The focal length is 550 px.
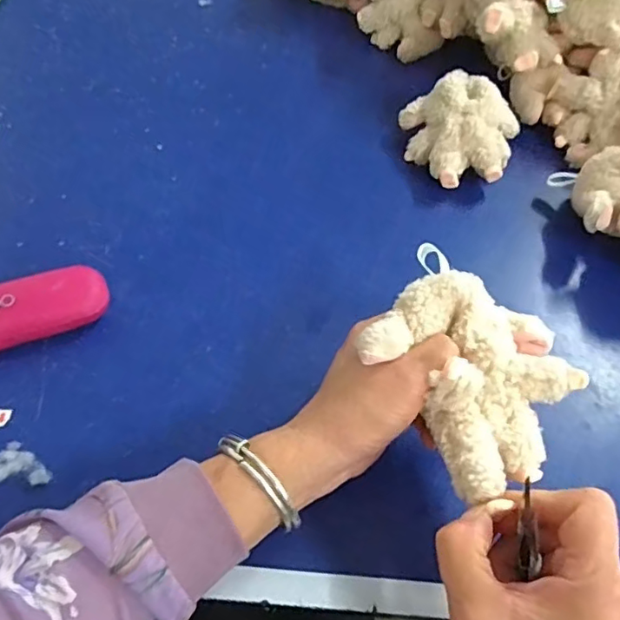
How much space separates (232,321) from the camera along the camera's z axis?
17.57 inches

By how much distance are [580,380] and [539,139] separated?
0.352 m

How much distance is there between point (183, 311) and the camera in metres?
0.449

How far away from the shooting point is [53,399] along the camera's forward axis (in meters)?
0.399

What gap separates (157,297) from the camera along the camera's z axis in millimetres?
453

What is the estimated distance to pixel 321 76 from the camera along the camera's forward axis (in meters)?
0.649

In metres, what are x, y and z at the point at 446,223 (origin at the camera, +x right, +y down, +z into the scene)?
(0.128, -0.081, 0.517)

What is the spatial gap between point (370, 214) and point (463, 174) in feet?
0.339

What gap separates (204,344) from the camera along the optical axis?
432 millimetres

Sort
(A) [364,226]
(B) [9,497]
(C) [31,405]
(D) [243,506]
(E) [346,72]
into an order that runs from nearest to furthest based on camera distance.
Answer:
(D) [243,506], (B) [9,497], (C) [31,405], (A) [364,226], (E) [346,72]

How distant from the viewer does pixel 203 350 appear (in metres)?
0.429

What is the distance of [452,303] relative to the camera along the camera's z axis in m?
0.328

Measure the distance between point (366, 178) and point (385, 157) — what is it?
36 millimetres

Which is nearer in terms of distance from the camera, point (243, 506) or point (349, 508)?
point (243, 506)

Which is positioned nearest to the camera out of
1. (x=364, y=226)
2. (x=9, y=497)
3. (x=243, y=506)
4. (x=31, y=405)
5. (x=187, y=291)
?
(x=243, y=506)

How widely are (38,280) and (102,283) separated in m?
0.046

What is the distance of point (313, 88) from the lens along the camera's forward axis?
0.636 meters

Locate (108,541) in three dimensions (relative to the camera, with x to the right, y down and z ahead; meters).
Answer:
(-0.103, 0.118, 0.283)

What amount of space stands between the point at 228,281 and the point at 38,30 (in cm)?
46.7

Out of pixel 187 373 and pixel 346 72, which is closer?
pixel 187 373

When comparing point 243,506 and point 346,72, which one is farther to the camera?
point 346,72

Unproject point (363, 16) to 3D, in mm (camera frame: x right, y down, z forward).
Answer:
(66, -362, 682)

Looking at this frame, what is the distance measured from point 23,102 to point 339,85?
352mm
